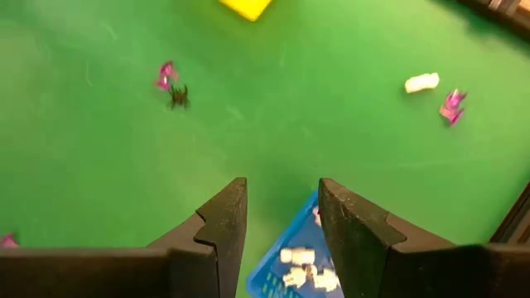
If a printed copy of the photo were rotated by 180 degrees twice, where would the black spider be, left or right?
left
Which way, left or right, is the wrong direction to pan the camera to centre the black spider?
right
